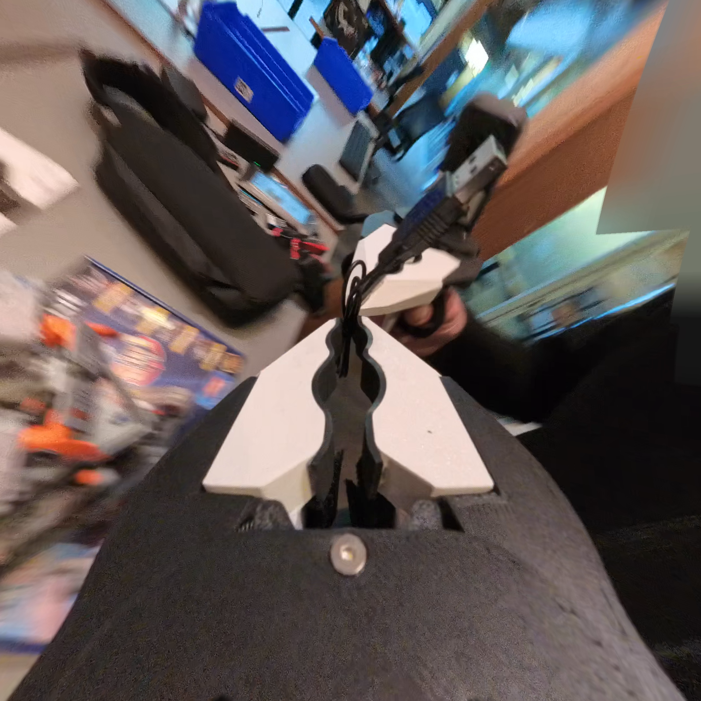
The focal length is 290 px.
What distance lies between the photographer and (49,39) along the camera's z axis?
0.491 meters

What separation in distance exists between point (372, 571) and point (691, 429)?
237mm

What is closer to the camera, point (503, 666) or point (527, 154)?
point (503, 666)

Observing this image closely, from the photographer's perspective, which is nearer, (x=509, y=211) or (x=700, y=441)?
(x=700, y=441)

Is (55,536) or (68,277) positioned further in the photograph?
(68,277)

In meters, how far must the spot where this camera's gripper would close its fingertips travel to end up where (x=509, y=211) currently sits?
0.734

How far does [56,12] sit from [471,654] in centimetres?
96.6

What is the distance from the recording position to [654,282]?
3346mm

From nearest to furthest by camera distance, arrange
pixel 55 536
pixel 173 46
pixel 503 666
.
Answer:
1. pixel 503 666
2. pixel 55 536
3. pixel 173 46

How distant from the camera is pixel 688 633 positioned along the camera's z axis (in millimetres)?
130

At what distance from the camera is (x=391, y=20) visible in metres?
2.785

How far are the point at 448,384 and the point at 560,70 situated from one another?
5.995m

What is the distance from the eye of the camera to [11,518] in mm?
167

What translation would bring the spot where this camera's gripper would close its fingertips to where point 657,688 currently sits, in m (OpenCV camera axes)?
(0.041, 0.061, -0.112)

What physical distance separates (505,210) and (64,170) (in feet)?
2.712

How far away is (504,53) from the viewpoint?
15.801 ft

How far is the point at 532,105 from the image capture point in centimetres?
415.6

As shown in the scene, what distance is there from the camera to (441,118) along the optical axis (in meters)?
3.047

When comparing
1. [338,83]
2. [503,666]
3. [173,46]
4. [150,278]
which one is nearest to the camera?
[503,666]

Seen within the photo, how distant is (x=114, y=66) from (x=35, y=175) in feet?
0.818

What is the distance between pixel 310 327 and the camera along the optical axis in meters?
1.020

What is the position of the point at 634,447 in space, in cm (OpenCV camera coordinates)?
(18.3, 6.3, 19.0)

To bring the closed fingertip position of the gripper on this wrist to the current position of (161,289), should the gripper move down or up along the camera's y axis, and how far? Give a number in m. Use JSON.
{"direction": "up", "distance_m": 0.078}

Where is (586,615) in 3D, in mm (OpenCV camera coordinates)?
(36, 41, 45)

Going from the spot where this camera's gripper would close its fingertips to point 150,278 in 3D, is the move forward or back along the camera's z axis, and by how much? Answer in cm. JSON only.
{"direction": "forward", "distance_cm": 29.9}

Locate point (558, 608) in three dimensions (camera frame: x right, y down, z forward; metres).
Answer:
(0.031, 0.038, 0.043)

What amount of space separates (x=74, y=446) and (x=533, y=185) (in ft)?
2.779
